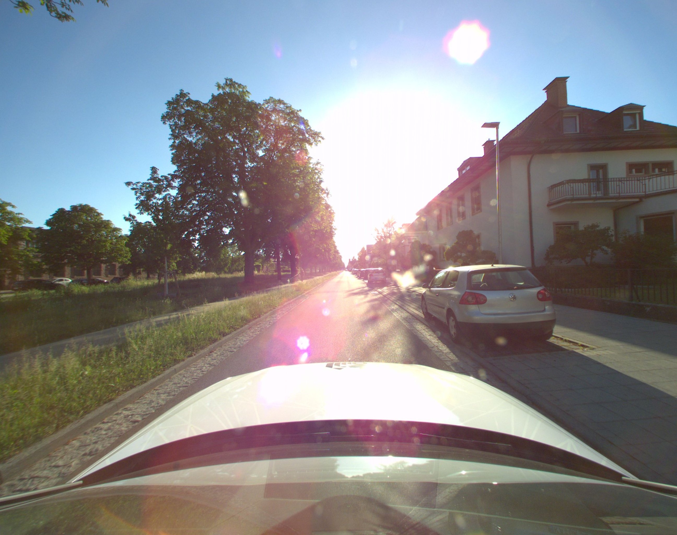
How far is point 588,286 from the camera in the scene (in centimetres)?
1122

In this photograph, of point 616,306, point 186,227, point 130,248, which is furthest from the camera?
point 130,248

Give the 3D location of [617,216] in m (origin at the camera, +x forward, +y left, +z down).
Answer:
(14.16, -15.30, -2.70)

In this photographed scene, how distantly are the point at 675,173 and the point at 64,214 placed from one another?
53.4m

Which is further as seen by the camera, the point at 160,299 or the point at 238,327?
the point at 160,299

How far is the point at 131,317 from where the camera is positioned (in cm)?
777

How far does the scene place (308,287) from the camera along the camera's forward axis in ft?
67.1

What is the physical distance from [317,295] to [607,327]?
12.8 metres

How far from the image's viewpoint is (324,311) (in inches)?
349

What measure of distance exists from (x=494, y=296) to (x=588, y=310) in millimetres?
4421

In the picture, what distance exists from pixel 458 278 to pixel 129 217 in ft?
43.1

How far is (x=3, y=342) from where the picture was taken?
5075 mm

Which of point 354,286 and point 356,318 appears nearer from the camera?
point 356,318

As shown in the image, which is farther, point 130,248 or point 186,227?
point 130,248

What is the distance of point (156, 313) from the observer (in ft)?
28.6

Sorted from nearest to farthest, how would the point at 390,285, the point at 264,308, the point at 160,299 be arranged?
the point at 264,308 < the point at 160,299 < the point at 390,285

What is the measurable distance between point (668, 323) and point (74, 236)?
1807 inches

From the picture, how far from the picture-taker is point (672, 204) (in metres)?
12.3

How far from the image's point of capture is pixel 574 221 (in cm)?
1420

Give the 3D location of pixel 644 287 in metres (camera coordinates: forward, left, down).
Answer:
(10.06, -11.97, 0.85)

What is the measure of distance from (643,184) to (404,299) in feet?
50.6

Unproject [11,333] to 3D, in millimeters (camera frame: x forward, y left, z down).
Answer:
(5574, 7310, 1469)

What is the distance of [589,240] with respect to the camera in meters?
11.6
